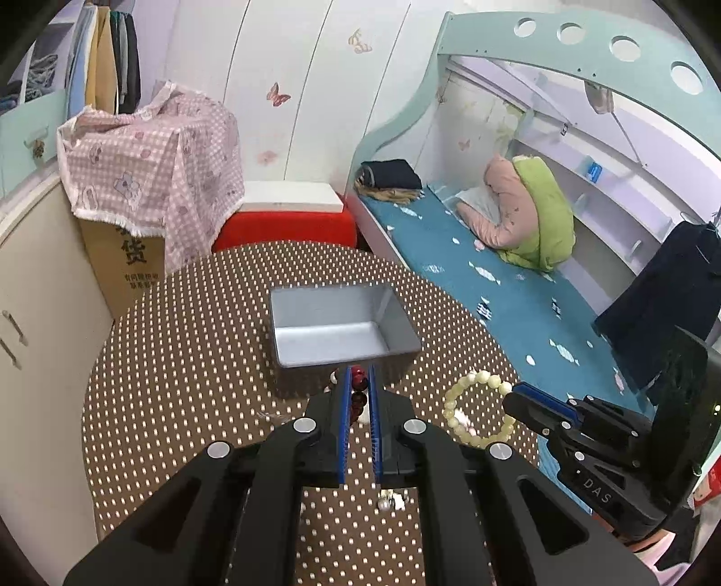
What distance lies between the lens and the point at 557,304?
117.7 cm

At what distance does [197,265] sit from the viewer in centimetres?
37.1

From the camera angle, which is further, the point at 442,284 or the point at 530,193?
the point at 530,193

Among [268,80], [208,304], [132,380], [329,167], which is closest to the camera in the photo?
[132,380]

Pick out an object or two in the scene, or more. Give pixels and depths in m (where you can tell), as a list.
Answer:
- cream bead bracelet (477, 414)
- dark red bead bracelet (358, 397)
- blue cover (495, 288): 1.105 m
- empty grey box (338, 328): 0.351 m
- round dotted table (180, 360): 0.259 m
- small shiny trinket (389, 502): 0.212 m

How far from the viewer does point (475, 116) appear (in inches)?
56.74

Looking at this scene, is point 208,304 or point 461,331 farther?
point 461,331

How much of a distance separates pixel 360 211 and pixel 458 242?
0.542 metres

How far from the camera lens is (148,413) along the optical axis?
0.671ft

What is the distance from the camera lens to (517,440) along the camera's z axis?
0.286 metres

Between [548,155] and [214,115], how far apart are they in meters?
1.937

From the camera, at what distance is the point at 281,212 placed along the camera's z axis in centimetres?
125.4

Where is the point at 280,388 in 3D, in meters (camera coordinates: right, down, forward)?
(-0.077, 0.082, 0.251)

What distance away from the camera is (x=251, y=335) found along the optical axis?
314 millimetres

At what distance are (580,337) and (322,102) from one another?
1.769m

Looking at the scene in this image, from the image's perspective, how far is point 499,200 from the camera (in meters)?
1.337

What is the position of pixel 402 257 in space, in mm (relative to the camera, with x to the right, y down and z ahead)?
(166, -183, 1124)

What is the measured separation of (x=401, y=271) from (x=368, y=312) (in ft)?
0.529
